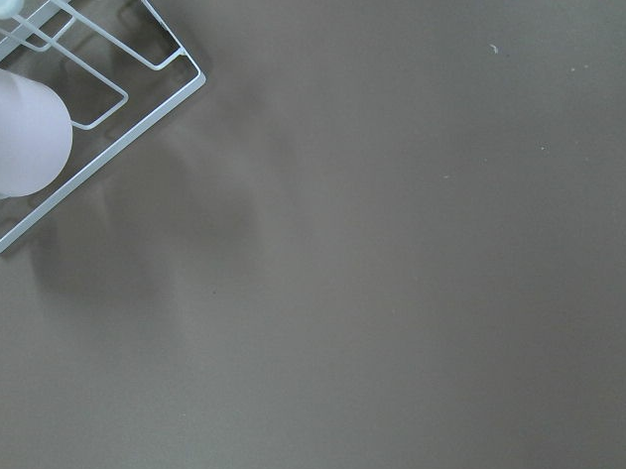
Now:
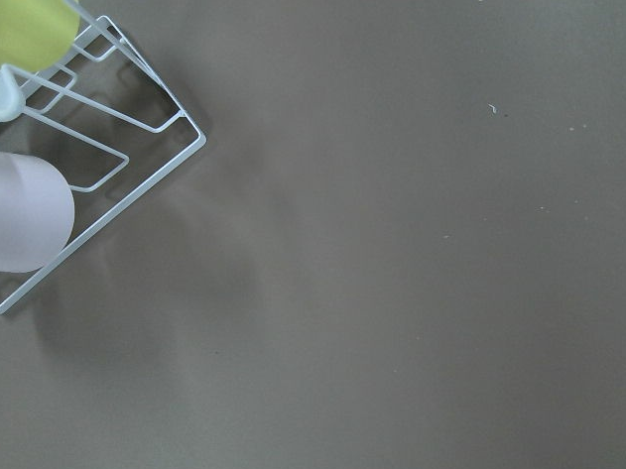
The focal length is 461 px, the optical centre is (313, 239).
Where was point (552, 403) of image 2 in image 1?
[550, 342]
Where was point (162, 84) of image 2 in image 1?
[161, 21]
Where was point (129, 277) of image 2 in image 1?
[127, 216]
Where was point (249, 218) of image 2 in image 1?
[248, 158]
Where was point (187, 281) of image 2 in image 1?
[186, 220]
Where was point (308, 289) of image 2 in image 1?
[306, 228]
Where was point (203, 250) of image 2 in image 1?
[202, 190]
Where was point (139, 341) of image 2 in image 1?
[136, 281]
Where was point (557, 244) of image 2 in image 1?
[557, 184]
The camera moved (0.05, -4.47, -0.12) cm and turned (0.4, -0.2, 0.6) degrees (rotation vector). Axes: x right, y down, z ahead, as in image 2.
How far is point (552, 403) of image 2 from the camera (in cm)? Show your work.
Same point in image 1: (550, 342)
Lens distortion: small
Corrected for the turn = (550, 342) rotated by (-0.4, 0.2, -0.6) degrees = (553, 343)
Parallax in y = 343 - 403 = -60 px
Pixels from centre = 343 - 239 = 104 px
Depth = (focal length · move down - pixels from centre · move ahead) / parallax = (461 · (-4.47) - 104 · (-0.12)) / (-60) = (-2060.67 - (-12.48)) / (-60) = -2048.19 / (-60) = 34.1 cm
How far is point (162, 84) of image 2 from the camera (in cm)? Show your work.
Same point in image 1: (161, 21)
Lens distortion: small
Corrected for the turn = (161, 21) rotated by (-0.4, 0.2, -0.6) degrees = (161, 27)
Parallax in y = 27 - 84 = -57 px
Pixels from centre = 27 - 239 = -212 px
Depth = (focal length · move down - pixels from centre · move ahead) / parallax = (461 · (-4.47) - (-212) · (-0.12)) / (-57) = (-2060.67 - 25.44) / (-57) = -2086.11 / (-57) = 36.6 cm
